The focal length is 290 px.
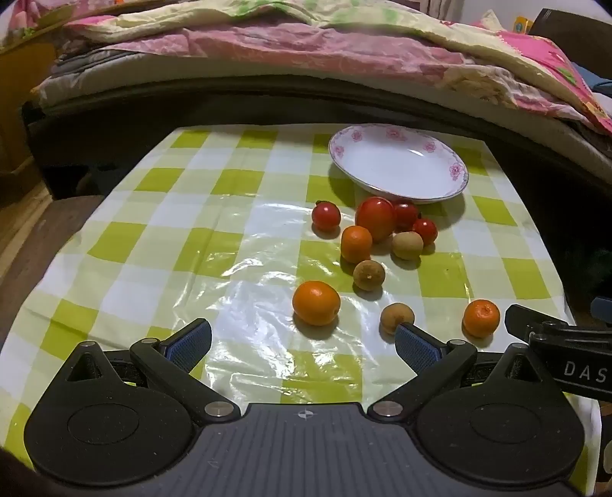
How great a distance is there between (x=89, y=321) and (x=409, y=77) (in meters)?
0.475

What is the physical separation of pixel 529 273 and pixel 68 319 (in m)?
0.467

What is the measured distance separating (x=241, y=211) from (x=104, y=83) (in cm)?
46.1

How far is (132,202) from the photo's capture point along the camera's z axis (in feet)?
0.971

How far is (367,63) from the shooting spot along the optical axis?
32.1 cm

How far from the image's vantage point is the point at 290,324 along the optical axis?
0.698ft

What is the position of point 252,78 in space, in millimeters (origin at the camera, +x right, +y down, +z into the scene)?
(-83, -286, 386)

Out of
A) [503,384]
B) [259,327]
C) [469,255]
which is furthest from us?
[469,255]

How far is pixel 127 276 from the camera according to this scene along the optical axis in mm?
227

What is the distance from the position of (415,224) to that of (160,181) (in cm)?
30.6

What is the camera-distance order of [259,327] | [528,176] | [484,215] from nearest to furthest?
[259,327] → [484,215] → [528,176]

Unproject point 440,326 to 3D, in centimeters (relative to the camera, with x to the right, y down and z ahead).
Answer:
(11.2, 5.6, 21.4)

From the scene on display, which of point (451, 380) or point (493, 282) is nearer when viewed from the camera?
point (451, 380)

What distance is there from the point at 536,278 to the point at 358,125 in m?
0.310

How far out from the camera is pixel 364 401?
0.175 m

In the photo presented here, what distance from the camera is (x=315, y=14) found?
0.353 meters

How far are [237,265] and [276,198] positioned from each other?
3.93 inches

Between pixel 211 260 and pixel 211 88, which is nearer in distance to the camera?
pixel 211 260

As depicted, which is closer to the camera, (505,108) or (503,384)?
(503,384)

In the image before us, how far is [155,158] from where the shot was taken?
0.362m

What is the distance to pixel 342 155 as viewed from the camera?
34.7cm

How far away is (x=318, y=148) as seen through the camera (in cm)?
38.7

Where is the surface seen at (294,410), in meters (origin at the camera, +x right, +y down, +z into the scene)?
(-0.002, 0.036, 0.061)
